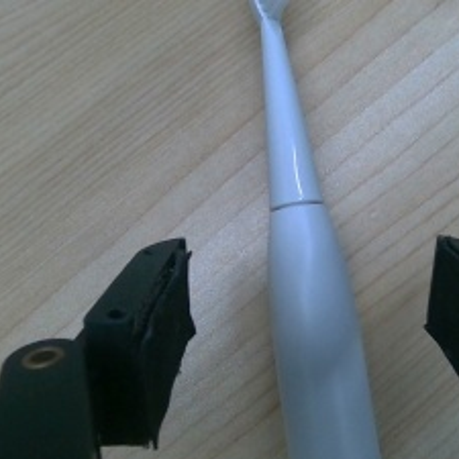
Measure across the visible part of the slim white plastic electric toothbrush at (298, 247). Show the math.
Actual size ≈ 2.0 cm
Opposite edges: (267, 252), (338, 242)
Size in the image = √((338 - 267)² + (252 - 242)²) = 72 px
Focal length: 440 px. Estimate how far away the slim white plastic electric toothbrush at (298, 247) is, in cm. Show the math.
Depth = focal length × actual size / size in the image = 440 × 2.0 / 72 = 12.2 cm
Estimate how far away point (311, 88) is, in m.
0.143
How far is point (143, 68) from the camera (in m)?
0.150
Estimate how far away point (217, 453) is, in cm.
13.8
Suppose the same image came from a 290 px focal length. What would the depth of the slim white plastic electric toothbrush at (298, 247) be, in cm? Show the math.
Depth = focal length × actual size / size in the image = 290 × 2.0 / 72 = 8.1 cm
